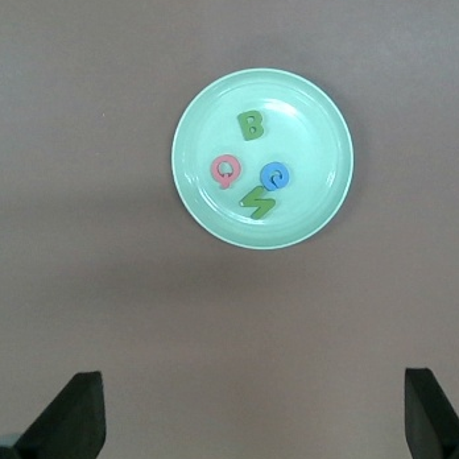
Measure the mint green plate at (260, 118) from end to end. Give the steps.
Physical span ≈ 19.8 cm
Edge pixels: (172, 158), (352, 158)
Span in the image = 352 - 172 = 180 px
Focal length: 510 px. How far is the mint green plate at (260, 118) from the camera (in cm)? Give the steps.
Depth = focal length · physical span / span in the image = 510 · 19.8 / 180 = 56.1 cm
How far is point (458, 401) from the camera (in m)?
0.625
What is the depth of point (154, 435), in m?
0.640
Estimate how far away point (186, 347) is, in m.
0.620
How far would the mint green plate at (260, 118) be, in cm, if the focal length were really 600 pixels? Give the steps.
Depth = focal length · physical span / span in the image = 600 · 19.8 / 180 = 66.0 cm
